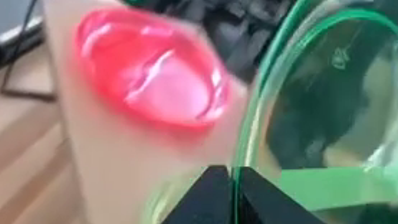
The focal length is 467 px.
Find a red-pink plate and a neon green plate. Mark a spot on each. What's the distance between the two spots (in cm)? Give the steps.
Red-pink plate: at (154, 68), depth: about 44.0 cm
Neon green plate: at (378, 103), depth: about 16.4 cm
Offset in the image plane: about 10.8 cm
Depth offset = 44.0 - 16.4 = 27.6 cm
Total distance = sqrt(offset in the image plane^2 + depth offset^2) = sqrt(10.8^2 + 27.6^2) = 29.6 cm
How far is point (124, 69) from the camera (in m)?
0.415
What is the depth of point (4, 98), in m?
0.538
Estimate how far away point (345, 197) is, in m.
0.153
